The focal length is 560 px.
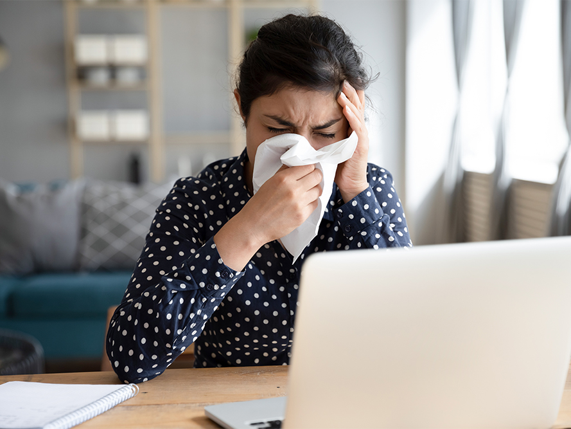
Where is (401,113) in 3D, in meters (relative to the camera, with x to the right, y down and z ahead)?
(1.05, -0.91, 4.99)

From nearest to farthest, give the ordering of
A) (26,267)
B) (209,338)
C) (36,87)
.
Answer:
(209,338)
(26,267)
(36,87)

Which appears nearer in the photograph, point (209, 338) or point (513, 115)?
point (209, 338)

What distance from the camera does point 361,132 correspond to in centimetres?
102

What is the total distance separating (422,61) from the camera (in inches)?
188

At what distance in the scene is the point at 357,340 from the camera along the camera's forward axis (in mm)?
540

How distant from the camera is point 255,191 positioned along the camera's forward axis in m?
1.08

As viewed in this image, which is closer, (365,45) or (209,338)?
(209,338)

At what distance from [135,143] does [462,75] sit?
2.78m

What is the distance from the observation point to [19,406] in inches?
29.5

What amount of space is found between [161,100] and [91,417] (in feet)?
14.5

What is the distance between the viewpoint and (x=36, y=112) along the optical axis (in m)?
4.81

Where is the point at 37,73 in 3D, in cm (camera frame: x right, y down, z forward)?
(-214, -122, 479)

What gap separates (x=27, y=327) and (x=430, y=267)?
2647 millimetres

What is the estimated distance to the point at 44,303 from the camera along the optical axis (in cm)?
273

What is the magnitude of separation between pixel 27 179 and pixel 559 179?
13.7 ft

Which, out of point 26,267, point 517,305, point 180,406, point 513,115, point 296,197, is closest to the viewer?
point 517,305

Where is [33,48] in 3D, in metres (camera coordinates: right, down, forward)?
(-2.16, -1.42, 4.77)

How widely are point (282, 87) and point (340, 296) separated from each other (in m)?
0.57

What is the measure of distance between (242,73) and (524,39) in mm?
3067

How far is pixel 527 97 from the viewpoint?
3560mm

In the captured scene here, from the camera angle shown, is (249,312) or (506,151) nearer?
(249,312)

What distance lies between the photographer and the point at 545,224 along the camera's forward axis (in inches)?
111
